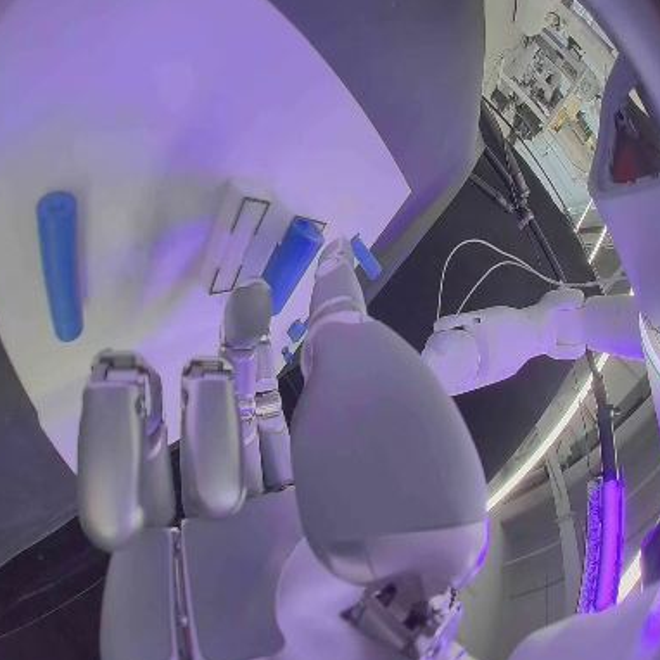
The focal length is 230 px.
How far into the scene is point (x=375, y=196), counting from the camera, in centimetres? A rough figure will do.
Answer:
24 centimetres
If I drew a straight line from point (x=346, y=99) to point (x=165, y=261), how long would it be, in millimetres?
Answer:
128 millimetres
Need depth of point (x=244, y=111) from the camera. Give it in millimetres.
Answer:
82 millimetres
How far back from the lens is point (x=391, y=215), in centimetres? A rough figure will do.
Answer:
31 centimetres
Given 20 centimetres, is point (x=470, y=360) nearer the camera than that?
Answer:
no
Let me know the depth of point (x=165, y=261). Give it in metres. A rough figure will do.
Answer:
0.10 metres
